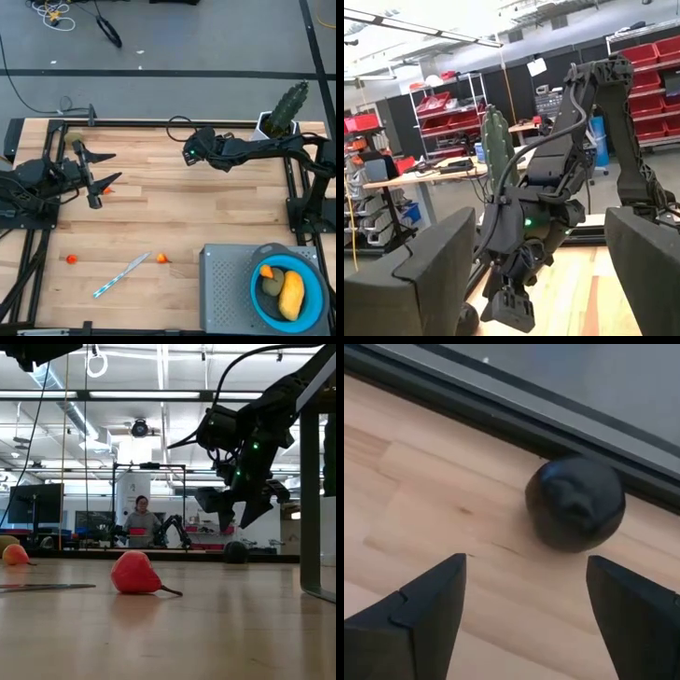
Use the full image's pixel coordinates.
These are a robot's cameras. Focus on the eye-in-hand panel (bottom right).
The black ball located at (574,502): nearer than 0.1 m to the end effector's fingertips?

yep

